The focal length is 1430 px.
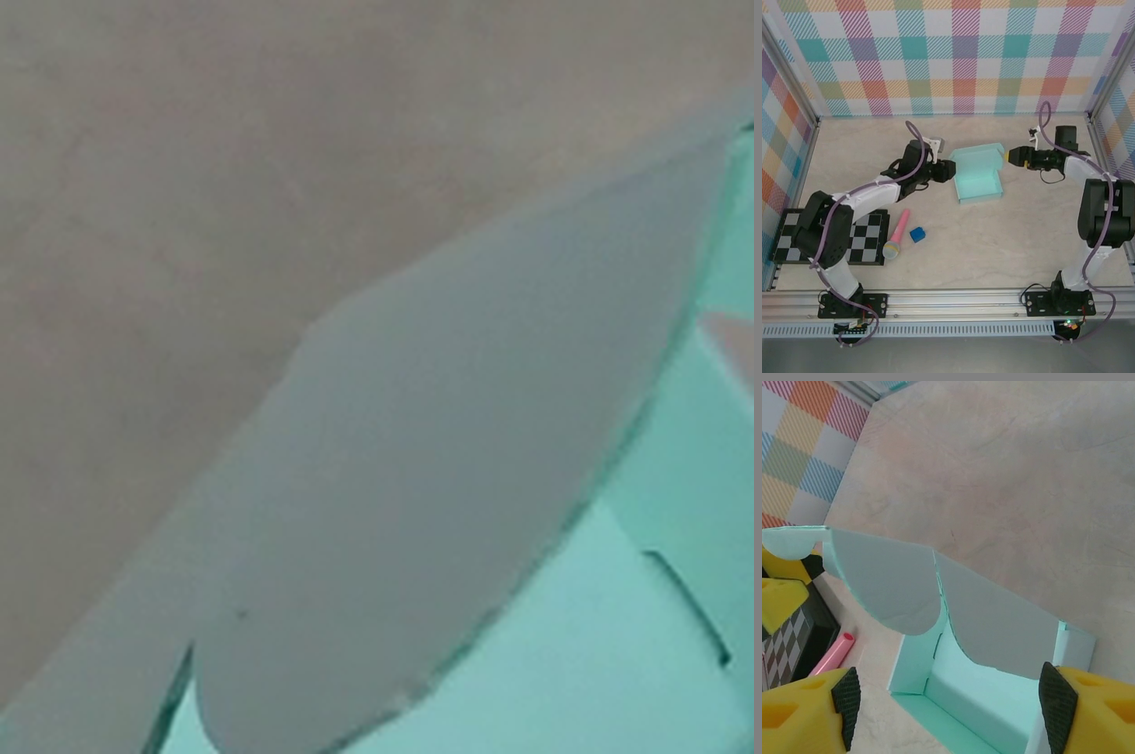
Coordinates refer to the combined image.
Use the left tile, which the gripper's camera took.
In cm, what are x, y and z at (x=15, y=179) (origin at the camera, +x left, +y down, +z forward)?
(6.7, -3.7, 25.9)

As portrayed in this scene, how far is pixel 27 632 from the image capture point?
0.739ft

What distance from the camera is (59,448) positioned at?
24.1 cm

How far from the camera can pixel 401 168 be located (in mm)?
307

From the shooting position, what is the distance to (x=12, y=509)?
0.763 feet

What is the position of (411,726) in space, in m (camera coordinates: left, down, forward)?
(-0.005, 0.061, 0.252)

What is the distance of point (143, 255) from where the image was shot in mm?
265

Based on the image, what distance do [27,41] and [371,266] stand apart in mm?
82

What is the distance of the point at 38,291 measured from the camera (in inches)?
9.91

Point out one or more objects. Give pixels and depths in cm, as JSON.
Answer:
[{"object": "box", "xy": [694, 694], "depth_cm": 28.4}]

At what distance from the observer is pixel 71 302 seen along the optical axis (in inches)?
9.99

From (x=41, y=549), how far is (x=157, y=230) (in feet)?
0.227

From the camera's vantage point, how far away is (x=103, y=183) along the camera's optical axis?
26.8 cm
